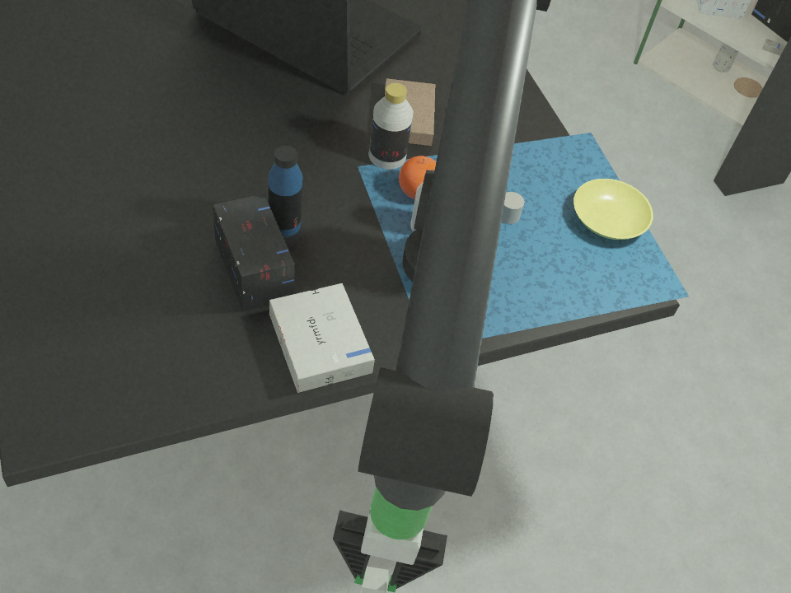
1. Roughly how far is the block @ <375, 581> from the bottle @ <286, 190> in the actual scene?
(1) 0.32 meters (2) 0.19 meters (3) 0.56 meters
3
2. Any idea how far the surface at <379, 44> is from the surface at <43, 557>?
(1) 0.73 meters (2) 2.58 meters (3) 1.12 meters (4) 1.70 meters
3
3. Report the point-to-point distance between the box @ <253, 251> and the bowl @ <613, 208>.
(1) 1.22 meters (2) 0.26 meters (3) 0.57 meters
3
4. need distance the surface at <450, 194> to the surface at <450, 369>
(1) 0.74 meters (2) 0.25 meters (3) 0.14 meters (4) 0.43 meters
3
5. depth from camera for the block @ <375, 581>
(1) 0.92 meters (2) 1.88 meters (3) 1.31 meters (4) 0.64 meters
1
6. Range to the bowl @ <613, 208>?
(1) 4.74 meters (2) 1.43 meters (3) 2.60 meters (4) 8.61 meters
2
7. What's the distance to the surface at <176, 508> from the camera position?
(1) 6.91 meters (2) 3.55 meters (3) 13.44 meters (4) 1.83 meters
4
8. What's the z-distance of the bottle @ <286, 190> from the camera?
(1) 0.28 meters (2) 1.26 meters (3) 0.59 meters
2
